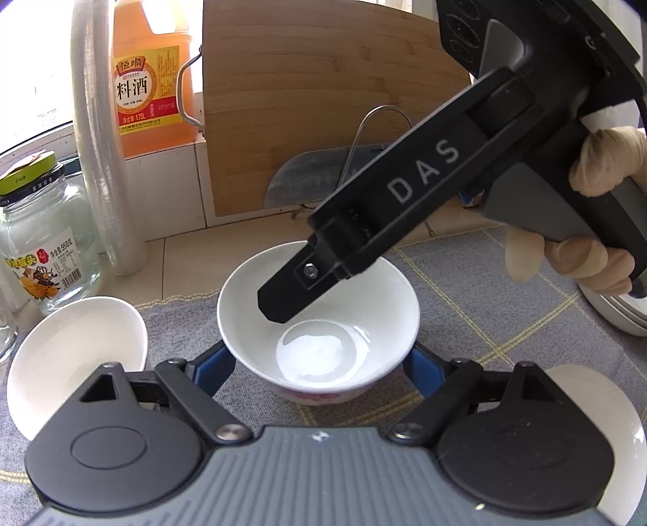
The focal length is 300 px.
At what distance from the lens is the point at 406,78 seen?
0.292 m

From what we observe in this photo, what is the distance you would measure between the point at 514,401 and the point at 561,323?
24.5cm

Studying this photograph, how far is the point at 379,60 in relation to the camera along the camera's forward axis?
0.276m

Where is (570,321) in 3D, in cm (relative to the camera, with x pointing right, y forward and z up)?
(25.3, 22.4, -5.1)

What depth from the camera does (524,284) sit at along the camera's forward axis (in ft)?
0.892

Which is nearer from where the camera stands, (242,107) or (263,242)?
(242,107)

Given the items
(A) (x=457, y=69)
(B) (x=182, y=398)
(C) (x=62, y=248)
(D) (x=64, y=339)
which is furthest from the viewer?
(A) (x=457, y=69)

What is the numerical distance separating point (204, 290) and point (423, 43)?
393 mm

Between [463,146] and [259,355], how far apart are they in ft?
0.438

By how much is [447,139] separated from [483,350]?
19.7cm

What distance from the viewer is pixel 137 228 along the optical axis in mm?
278

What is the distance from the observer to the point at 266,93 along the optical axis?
245mm

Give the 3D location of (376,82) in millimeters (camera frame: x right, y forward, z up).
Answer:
(62, 280, 207)

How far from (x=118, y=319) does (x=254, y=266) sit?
9.9cm

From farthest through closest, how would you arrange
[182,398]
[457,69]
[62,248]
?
[457,69]
[62,248]
[182,398]

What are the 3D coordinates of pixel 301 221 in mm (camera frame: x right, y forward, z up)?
(-23, 370, 62)

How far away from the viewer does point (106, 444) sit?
4.4 centimetres

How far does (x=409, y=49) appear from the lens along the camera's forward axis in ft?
0.936

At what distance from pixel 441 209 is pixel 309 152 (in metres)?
0.242

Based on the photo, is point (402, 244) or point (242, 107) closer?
point (242, 107)

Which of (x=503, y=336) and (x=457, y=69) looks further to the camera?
(x=457, y=69)

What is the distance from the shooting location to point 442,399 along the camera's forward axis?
0.240ft

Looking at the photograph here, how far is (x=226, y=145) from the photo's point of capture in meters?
0.244
